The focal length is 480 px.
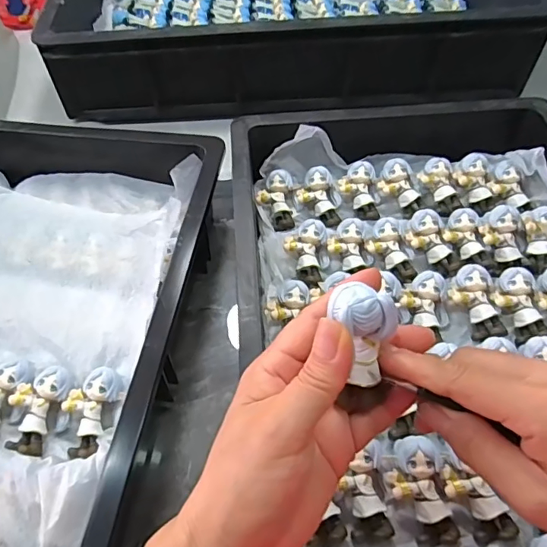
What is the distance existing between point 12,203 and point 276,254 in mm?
273

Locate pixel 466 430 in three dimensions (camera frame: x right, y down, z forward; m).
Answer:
(0.090, 0.073, 0.239)

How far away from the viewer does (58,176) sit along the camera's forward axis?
495 millimetres

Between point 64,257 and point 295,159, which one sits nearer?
point 64,257

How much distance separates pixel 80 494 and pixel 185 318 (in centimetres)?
17.6

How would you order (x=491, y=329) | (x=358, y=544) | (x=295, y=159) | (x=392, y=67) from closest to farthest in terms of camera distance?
1. (x=358, y=544)
2. (x=491, y=329)
3. (x=295, y=159)
4. (x=392, y=67)

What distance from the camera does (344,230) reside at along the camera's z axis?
0.45 metres

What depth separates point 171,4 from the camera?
71.1 centimetres

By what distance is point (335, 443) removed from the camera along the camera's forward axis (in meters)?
0.25

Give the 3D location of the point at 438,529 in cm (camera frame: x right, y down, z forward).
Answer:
(10.5, 16.3, 33.0)

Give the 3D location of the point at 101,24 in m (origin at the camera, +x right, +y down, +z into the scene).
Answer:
(-0.260, -0.376, 0.693)

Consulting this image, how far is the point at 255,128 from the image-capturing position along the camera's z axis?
18.34 inches

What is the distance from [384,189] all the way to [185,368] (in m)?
0.25

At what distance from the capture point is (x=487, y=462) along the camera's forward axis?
23.1 centimetres

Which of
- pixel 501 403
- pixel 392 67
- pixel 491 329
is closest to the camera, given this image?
pixel 501 403

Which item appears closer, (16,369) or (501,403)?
(501,403)

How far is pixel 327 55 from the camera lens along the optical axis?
552mm

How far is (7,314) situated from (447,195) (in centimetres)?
41.6

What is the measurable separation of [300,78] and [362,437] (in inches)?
17.75

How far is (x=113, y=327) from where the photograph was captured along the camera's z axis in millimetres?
399

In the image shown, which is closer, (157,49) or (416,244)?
(416,244)

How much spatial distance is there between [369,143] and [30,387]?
0.39 metres

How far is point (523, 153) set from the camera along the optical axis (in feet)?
1.57
